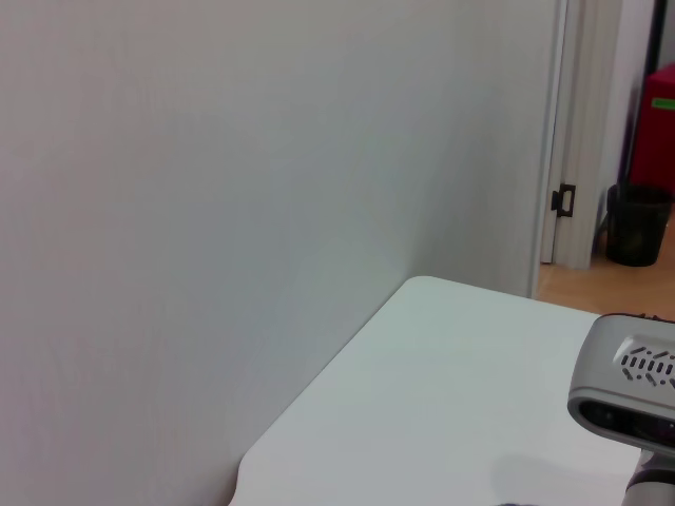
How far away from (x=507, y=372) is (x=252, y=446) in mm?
273

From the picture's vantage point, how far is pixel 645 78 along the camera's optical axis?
2.351m

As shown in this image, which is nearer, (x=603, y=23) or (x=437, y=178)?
(x=437, y=178)

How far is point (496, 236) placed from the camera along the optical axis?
1173 millimetres

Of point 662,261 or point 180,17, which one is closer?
point 180,17

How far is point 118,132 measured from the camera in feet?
1.271

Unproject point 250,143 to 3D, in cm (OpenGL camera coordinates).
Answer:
(-6.2, 8.7, -49.8)

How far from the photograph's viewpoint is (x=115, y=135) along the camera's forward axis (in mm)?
386

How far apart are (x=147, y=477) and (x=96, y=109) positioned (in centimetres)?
27.2

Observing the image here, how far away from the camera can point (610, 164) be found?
2216 mm

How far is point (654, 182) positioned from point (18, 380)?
2494 mm

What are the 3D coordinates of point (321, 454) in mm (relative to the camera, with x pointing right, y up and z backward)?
(-8, -181, -586)

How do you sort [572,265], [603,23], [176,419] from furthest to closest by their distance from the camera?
[572,265]
[603,23]
[176,419]

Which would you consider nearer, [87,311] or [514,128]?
[87,311]

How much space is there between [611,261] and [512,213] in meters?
1.296

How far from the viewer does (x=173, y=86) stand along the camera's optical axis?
1.367 ft

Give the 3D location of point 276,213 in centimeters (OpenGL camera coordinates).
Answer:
(-4.6, 3.6, -54.9)

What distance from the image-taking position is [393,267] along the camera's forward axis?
797 mm

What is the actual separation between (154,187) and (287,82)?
0.160 m

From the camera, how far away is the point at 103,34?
36.3cm

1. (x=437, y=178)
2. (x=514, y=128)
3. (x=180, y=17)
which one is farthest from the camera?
(x=514, y=128)

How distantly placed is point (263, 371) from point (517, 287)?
3.101 ft

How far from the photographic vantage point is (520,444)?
0.583 m
